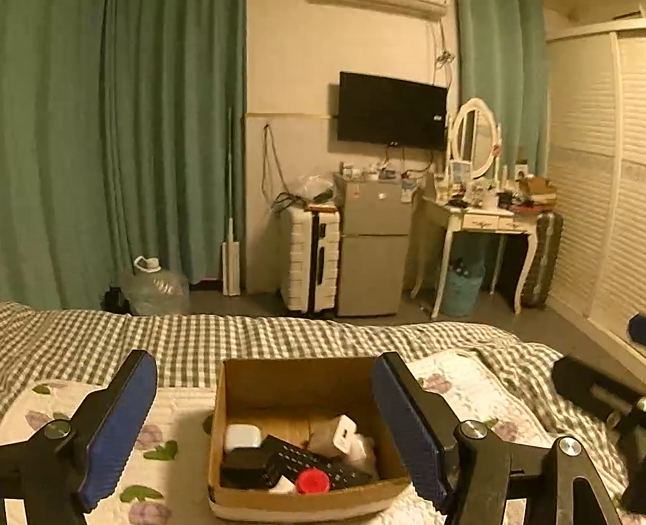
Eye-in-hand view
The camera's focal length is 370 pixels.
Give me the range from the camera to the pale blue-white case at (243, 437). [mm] Close to 435mm.
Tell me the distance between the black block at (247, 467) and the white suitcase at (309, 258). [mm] Roughly 1632mm.
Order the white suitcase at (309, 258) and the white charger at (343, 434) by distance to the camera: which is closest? The nearer one is the white charger.
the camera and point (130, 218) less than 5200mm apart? yes
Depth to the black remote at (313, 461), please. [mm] I'd estimate 410mm.
